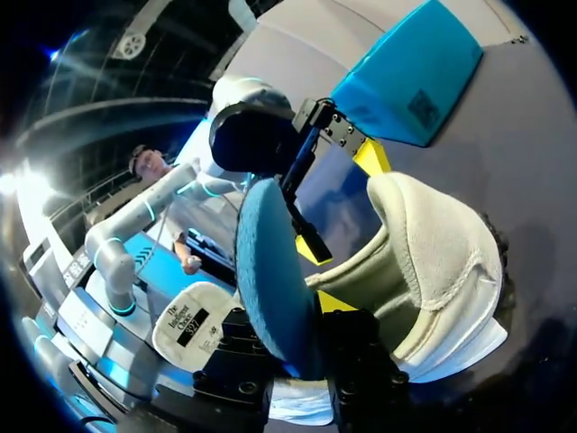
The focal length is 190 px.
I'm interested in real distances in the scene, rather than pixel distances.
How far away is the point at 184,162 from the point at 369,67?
0.661 metres

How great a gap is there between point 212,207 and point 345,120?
94.0cm

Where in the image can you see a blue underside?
(270,271)

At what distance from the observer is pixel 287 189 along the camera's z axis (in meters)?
0.213

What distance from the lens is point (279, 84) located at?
136.2 centimetres

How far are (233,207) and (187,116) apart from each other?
15.442 ft

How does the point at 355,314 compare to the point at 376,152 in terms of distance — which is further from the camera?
the point at 376,152

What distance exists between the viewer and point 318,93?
1370 millimetres

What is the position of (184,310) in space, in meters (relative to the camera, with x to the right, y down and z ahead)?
(-0.085, 0.065, 0.108)

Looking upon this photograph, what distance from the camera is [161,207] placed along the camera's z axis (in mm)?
508

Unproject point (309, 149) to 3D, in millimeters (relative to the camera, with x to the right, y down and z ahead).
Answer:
(8, -72, 180)

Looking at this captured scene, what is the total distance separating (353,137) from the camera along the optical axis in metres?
0.124

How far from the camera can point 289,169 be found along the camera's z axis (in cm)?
19.9

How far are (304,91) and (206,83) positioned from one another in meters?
4.170

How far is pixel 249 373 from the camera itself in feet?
0.161

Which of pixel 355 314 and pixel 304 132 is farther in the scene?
pixel 304 132

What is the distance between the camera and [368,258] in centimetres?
10.3

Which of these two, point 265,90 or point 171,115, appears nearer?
point 265,90
